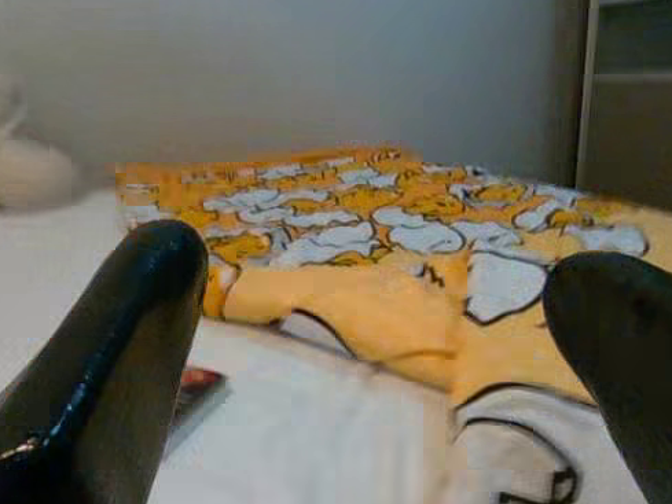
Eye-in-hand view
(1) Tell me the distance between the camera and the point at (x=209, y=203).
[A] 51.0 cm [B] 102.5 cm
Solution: [B]
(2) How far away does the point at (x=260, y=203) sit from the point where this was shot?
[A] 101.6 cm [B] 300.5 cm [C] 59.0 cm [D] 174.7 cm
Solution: [A]
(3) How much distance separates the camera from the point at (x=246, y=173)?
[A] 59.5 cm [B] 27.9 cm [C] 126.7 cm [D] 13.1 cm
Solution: [C]
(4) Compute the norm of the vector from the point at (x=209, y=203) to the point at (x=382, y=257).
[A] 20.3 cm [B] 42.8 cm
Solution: [B]
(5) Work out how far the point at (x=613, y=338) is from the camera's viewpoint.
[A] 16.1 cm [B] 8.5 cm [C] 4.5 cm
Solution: [B]
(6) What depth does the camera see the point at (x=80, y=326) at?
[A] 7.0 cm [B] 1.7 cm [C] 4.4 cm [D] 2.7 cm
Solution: [A]
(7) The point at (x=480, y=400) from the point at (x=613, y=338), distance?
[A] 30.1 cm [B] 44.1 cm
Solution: [A]
